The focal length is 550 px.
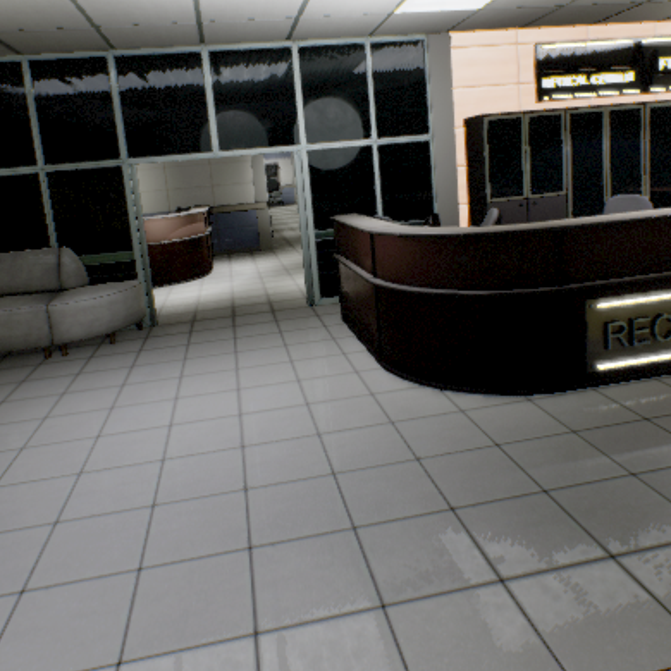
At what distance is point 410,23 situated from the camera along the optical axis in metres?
5.83

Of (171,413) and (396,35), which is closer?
(171,413)

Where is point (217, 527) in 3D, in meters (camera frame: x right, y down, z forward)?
(-0.59, 0.93, 2.92)

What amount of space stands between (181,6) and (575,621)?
5.11m

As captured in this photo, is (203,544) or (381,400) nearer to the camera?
(203,544)

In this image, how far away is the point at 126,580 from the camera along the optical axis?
2.61m

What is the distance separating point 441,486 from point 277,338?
124 inches

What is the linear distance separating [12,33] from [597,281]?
222 inches

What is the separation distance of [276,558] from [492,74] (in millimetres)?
6424

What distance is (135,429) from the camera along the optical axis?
4065 mm

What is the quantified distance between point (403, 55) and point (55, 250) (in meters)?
4.83

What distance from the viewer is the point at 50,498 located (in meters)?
3.29

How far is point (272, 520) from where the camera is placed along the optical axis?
294cm

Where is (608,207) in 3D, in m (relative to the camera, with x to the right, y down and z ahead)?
(2.80, -1.35, 5.62)

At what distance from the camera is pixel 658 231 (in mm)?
3907

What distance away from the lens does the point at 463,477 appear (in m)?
3.17

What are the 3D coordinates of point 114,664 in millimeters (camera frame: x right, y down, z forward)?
(-812, 1176, 2195)

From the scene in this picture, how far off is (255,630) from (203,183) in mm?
11119

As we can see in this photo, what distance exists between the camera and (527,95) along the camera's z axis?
6.93 metres

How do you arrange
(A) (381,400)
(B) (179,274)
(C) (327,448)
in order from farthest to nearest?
(B) (179,274) → (A) (381,400) → (C) (327,448)

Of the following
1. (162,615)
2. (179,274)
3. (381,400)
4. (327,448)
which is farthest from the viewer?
(179,274)

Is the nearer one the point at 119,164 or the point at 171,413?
the point at 171,413

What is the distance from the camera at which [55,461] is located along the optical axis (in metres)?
3.69
